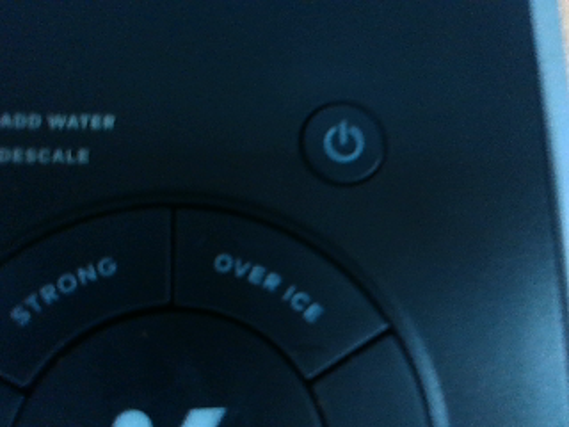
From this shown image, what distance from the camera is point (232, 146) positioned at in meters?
0.075

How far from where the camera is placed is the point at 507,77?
8.2cm

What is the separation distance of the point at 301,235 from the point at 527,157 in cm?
3.6

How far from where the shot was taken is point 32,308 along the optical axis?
68 mm

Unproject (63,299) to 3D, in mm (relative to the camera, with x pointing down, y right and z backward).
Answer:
(11, -29, -68)

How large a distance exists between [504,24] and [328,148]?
0.113 feet

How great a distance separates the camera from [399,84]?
0.080 m

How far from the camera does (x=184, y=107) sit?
0.248 ft

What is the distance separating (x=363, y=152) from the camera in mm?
77

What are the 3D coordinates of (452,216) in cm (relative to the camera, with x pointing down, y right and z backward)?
(0.0, 2.3, -7.7)

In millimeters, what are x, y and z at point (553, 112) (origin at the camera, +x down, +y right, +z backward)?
(-15, 39, -83)

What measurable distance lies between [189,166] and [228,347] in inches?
0.97

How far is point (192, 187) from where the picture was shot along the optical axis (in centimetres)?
7.3

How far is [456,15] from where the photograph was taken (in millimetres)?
83

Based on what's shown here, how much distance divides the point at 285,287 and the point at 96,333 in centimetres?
2.4

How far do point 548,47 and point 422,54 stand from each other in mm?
21

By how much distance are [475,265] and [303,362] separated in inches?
1.09

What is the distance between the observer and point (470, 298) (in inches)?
2.97
